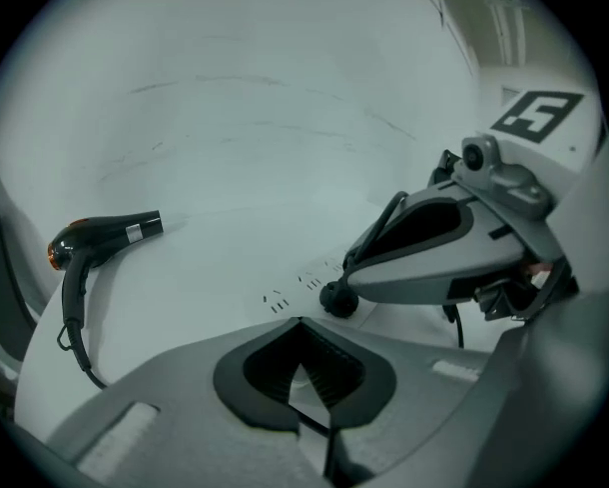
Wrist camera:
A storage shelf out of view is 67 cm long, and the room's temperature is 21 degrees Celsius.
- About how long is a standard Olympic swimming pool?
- 50 metres
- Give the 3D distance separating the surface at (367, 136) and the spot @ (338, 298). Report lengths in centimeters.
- 55.2 centimeters
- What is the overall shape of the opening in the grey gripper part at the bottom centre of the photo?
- Roughly a pointed teardrop
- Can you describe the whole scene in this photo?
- A black hair dryer with a cord rests on the left side of a white surface, in front of a pale, scuffed backdrop. Grey and black gripper hardware fills the bottom and right of the view, with a black-and-white square marker at the upper right. A few short dark marks are visible on the white surface near the middle.
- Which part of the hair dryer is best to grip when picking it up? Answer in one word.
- Handle
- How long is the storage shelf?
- 67 cm
